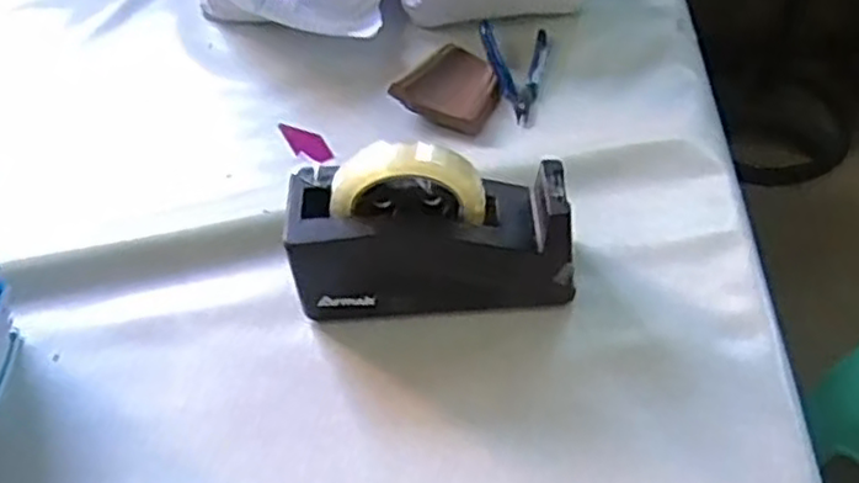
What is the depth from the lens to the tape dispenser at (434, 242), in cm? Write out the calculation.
Edge pixels: (282, 242), (571, 229)
Physical size parallel to the image plane ~ 20.7 cm
Size in pixels = sqrt((571 - 282)**2 + (242 - 229)**2) = 289 px
Focal length ~ 830 px
Distance from the camera = focal length * physical size / size in pixels = 830 * 20.7 / 289 = 59.4 cm
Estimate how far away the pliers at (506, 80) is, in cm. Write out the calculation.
Edge pixels: (482, 20), (525, 126)
Physical size parallel to the image plane ~ 10.7 cm
Size in pixels = sqrt((525 - 482)**2 + (126 - 20)**2) = 114 px
Distance from the camera = focal length * physical size / size in pixels = 830 * 10.7 / 114 = 77.9 cm
